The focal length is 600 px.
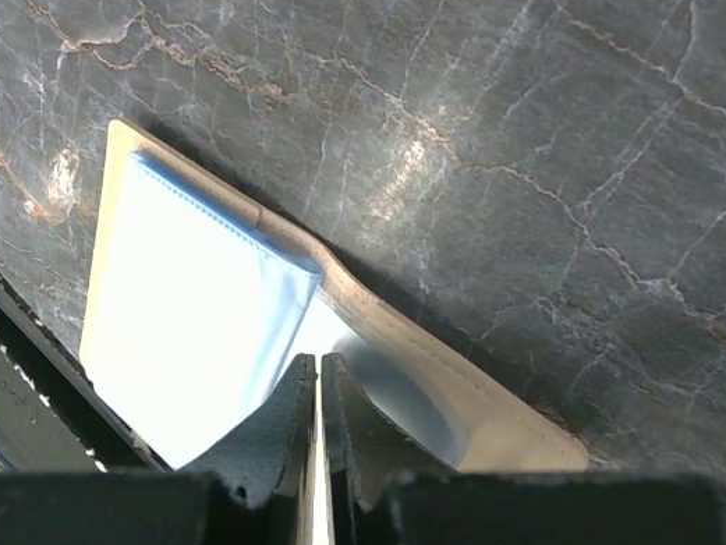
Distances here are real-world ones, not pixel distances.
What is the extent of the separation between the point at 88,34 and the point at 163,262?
7.6 centimetres

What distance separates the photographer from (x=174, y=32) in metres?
0.167

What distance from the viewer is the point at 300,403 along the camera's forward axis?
10.5 centimetres

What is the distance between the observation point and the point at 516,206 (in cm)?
13.2

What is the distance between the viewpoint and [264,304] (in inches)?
6.42

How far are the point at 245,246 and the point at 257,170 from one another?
21mm

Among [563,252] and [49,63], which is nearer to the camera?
[563,252]

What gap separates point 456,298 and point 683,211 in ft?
0.165

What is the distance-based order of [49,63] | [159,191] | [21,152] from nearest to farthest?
[159,191], [49,63], [21,152]

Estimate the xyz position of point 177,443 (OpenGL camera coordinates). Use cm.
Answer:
(-6.3, -5.8, -19.8)

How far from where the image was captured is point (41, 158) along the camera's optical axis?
0.212m

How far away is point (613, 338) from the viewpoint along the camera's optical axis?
0.129 meters

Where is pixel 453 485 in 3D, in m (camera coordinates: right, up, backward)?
(0.005, -0.012, -0.034)

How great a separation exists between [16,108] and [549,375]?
7.95 inches

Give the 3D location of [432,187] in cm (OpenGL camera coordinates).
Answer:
(1.6, 1.9, -14.1)

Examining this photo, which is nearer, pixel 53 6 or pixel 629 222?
pixel 629 222

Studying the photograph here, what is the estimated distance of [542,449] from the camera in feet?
0.459

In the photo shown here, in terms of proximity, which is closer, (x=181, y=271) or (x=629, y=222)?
(x=629, y=222)

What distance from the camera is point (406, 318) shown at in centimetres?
15.2

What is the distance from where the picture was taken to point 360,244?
15.4 cm

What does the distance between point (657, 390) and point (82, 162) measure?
0.184 m

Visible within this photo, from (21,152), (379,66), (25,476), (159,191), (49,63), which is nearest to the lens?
(25,476)

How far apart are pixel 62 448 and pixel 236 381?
13.1 cm
